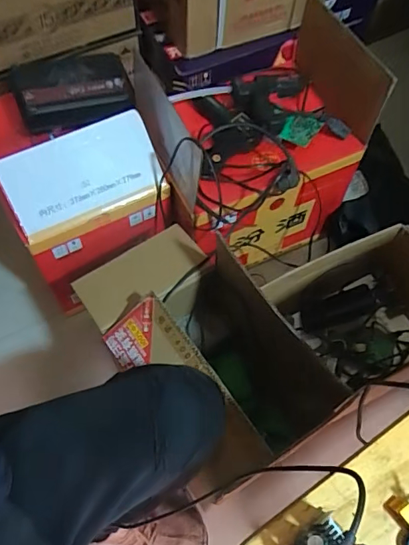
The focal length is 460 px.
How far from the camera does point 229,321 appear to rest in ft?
2.77

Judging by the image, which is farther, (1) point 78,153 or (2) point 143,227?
(2) point 143,227

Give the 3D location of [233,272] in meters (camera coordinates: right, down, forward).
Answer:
(0.048, 0.008, 0.786)

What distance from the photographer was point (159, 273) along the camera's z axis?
849 millimetres

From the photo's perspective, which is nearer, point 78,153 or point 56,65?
point 78,153

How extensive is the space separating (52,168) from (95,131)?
9.9 cm

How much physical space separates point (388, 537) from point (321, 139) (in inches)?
29.87

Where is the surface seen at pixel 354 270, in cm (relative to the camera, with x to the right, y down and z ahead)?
(32.2, 0.6, 100.7)

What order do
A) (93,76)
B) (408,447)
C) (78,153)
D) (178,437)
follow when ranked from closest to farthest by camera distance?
(408,447)
(178,437)
(78,153)
(93,76)

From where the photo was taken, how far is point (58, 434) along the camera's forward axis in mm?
434

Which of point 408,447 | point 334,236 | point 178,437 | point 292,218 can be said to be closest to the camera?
point 408,447

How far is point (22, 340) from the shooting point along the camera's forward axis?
1.02 m

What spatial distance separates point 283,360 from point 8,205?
0.55 metres

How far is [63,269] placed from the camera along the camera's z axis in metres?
0.91

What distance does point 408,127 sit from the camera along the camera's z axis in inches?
53.52

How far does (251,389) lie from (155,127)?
542 millimetres

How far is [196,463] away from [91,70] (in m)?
0.76

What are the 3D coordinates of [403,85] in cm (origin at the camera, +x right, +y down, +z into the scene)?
(53.8, -48.9, 136.2)

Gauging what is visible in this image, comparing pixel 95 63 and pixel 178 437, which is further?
pixel 95 63

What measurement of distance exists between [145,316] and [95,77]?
49.7 cm

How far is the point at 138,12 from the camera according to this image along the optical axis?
1.07m

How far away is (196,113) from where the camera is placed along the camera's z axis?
970mm

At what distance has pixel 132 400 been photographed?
46.1cm
